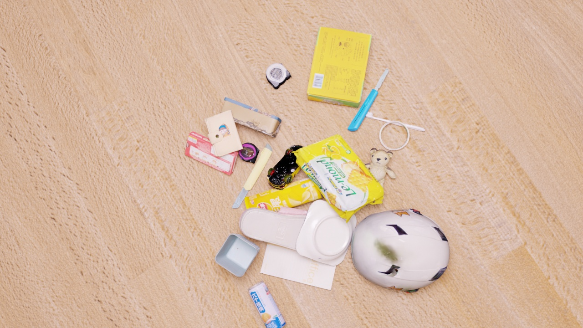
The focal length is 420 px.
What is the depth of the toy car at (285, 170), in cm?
119.1
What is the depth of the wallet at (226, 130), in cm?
116.8
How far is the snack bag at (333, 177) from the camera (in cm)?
114.1
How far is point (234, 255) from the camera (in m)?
1.11
